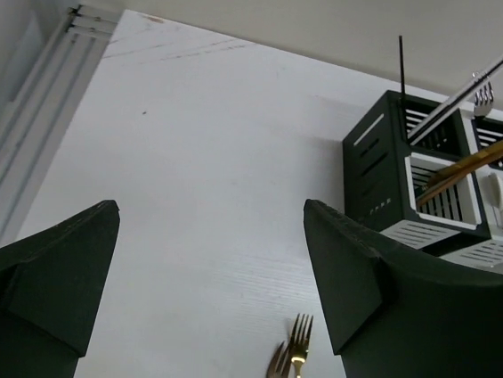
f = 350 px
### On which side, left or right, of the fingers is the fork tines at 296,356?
right

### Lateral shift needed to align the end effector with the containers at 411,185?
Best guess: 221 millimetres right.

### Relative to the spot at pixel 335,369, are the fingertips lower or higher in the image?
The fingertips are higher in the image.

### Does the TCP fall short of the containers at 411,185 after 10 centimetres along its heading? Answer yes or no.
Yes

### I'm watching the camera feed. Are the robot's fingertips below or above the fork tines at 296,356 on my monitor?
In the image, the robot's fingertips are above the fork tines at 296,356.

